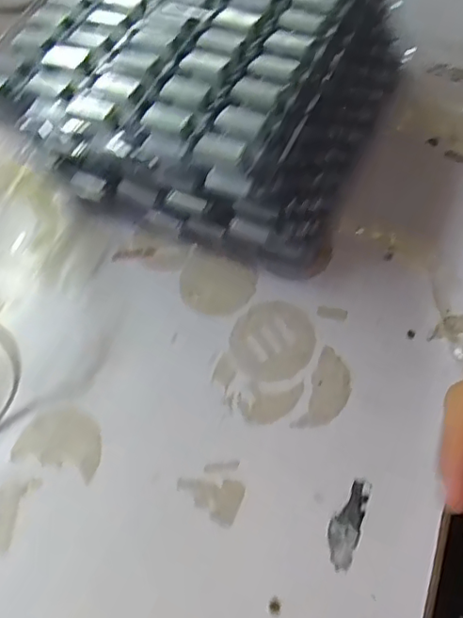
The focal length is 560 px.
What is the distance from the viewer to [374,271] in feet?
1.246

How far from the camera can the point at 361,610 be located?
0.291 metres

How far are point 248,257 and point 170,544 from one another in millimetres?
181

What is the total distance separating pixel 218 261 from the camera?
1.281 feet

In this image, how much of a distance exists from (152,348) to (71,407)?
2.42 inches

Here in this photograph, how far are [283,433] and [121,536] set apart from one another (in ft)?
0.348

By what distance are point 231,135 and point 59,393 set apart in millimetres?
194

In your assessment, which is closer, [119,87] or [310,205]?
[119,87]

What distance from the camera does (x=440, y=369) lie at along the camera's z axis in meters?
0.342

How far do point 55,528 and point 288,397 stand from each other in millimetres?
151

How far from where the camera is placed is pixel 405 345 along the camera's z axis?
1.162 ft

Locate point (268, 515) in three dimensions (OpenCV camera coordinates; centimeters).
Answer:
(2.1, 11.5, 31.9)

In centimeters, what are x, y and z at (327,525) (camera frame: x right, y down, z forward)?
(5.4, 11.9, 31.4)

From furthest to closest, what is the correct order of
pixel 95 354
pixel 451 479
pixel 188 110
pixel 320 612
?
1. pixel 95 354
2. pixel 188 110
3. pixel 320 612
4. pixel 451 479

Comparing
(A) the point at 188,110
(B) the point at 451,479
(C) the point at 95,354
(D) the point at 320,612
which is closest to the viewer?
(B) the point at 451,479

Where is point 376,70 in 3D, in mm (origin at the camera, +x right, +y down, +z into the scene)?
(114, -188, 423)

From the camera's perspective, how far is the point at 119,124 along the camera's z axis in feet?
1.097

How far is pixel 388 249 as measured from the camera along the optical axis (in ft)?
1.249

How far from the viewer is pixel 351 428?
1.096 ft

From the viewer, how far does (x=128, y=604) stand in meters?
0.308

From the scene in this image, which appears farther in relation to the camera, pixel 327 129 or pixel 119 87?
pixel 327 129

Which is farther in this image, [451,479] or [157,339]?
[157,339]

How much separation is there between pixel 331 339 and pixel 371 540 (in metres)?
0.120
